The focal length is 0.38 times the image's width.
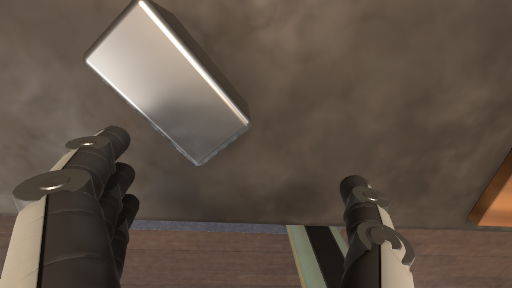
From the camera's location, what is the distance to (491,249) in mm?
1714

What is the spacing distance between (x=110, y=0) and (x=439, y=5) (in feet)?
0.774

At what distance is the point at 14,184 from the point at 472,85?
42.0cm

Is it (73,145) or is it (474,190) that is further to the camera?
(474,190)

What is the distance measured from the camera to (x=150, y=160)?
0.188m

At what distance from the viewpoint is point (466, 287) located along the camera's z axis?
1.910 meters

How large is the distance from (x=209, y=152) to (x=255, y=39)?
0.091 meters

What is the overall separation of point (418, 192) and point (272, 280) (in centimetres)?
181.1

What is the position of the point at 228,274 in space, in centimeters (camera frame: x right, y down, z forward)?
(-21.7, 102.9, 162.4)

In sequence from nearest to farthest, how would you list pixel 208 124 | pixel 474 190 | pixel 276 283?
pixel 208 124
pixel 474 190
pixel 276 283

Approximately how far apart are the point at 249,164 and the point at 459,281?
9.101 ft

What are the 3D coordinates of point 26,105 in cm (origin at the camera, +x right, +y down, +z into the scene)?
(-18.1, -3.0, 16.3)

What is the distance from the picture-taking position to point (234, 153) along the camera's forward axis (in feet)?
0.627

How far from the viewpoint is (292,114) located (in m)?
0.180

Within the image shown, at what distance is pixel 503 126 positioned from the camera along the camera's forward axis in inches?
7.81

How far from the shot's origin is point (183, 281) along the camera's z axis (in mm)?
1622

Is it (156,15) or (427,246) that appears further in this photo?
(427,246)

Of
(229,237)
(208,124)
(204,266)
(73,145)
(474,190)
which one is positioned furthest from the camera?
(204,266)

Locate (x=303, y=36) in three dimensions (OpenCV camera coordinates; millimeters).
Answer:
(36, -81, 156)

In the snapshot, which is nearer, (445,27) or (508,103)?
(445,27)

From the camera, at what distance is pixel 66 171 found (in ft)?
0.225

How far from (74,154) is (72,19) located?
123 millimetres

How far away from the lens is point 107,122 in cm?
17.2
